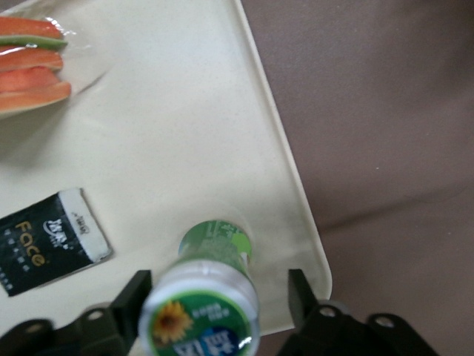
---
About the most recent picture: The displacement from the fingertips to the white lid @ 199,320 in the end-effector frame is 0.7 cm to the left, 0.1 cm down and 3.7 cm back.
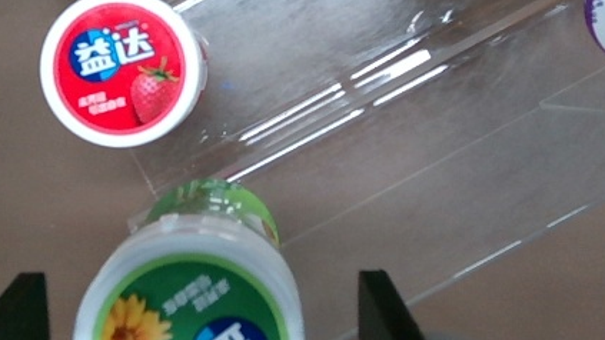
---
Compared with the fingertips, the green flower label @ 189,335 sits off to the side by 0.2 cm to the left.
